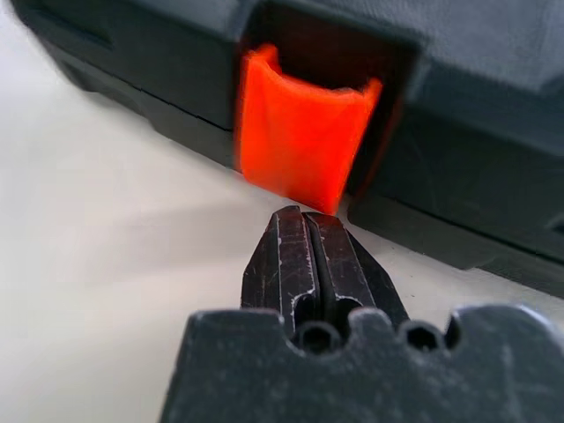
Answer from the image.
Estimate the distance between the camera and the orange latch located at column 301, row 132.
A. 0.050 meters
B. 0.074 meters
B
Can you measure the orange latch located at column 301, row 132 to the spot at pixel column 269, row 174?
0.020 meters
Would you say the spot at pixel column 227, row 222 sits under 0.07 meters away from the camera?
A. Yes
B. No
B
For this image, determine the depth of the spot at pixel column 222, row 39.
A. 0.068 meters
B. 0.044 meters
A
Which is nearer in depth, the spot at pixel column 172, row 274 or the spot at pixel column 218, row 29?
A. the spot at pixel column 218, row 29
B. the spot at pixel column 172, row 274
A
the depth at the spot at pixel column 269, row 174?
A. 0.042 meters
B. 0.019 meters
C. 0.091 meters
C
Measure the spot at pixel column 109, row 152 to the spot at pixel column 222, row 39, straight line.
A. 0.125 meters
B. 0.071 meters
B
